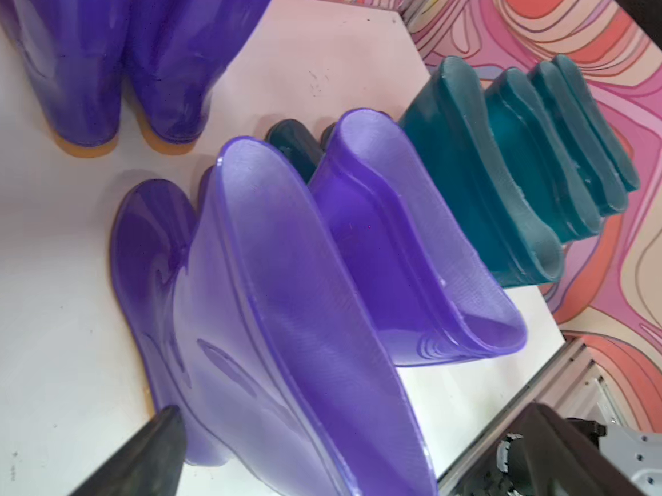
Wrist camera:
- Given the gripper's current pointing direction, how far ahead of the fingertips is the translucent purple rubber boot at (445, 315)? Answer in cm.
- Still 9.6 cm.
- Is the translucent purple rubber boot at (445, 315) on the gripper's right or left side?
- Right, I think.
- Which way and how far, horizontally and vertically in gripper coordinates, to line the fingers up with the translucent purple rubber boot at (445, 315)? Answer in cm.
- You'd move 4.9 cm right and 5.0 cm down.
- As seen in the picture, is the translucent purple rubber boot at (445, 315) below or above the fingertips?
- In the picture, the translucent purple rubber boot at (445, 315) is above the fingertips.
